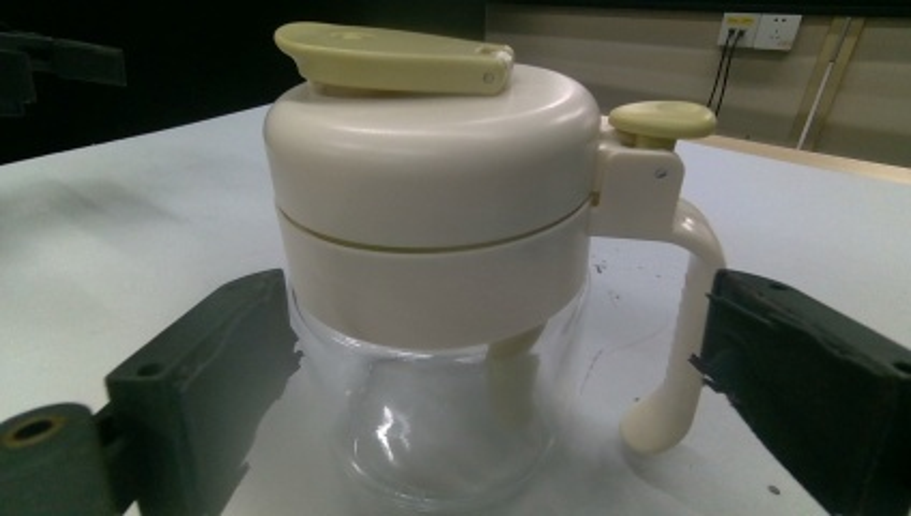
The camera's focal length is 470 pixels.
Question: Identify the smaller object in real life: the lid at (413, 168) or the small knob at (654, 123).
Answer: the small knob

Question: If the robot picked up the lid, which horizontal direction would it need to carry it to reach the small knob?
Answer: right

